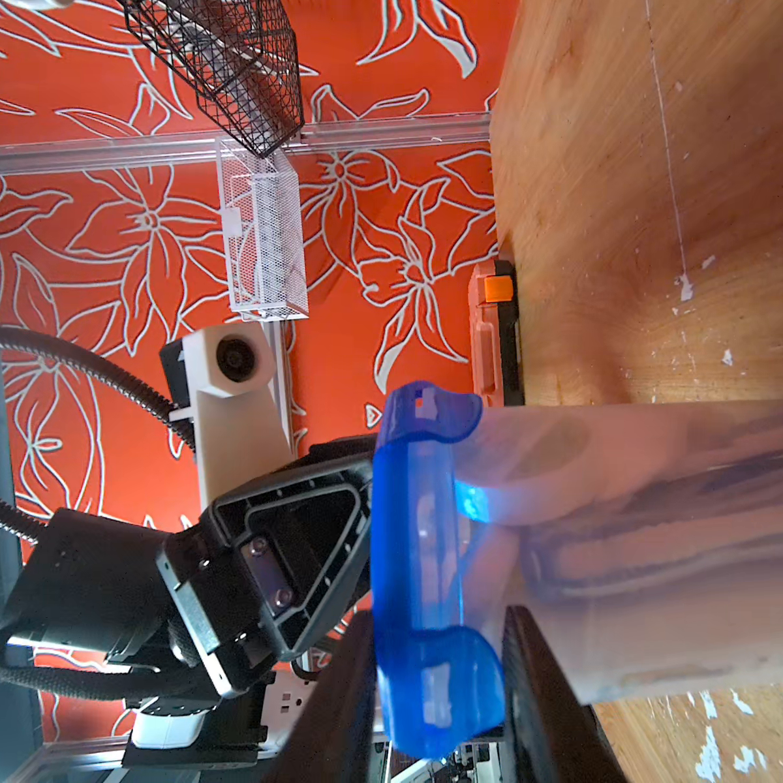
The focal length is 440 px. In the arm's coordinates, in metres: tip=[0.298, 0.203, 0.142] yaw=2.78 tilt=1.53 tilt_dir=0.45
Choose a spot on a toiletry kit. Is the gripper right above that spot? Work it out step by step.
Toiletry kit: at (712, 536)
Spot straight below the gripper: (478, 630)
Gap right in the image ≈ -0.015 m, ignoring height (the point only appears right of the landing spot because of the viewpoint)
Gap up in the image ≈ -0.007 m, ignoring height (the point only appears above the landing spot because of the viewpoint)
Image right, in the arm's axes = (cos(yaw), sin(yaw)) = (cos(2.78), sin(2.78)) = (-0.935, 0.354)
Image up, in the arm's axes = (-sin(yaw), cos(yaw)) = (-0.354, -0.935)
Move = gap right · image right + gap up · image up = -0.015 · (-0.935, 0.354) + (-0.007) · (-0.354, -0.935) = (0.017, 0.001) m
New position = tip + move = (0.298, 0.203) + (0.017, 0.001) = (0.315, 0.204) m
Distance to move = √(0.017² + 0.001²) = 0.017 m
Lined up (within 0.02 m)? 0.017 < 0.02, so yes
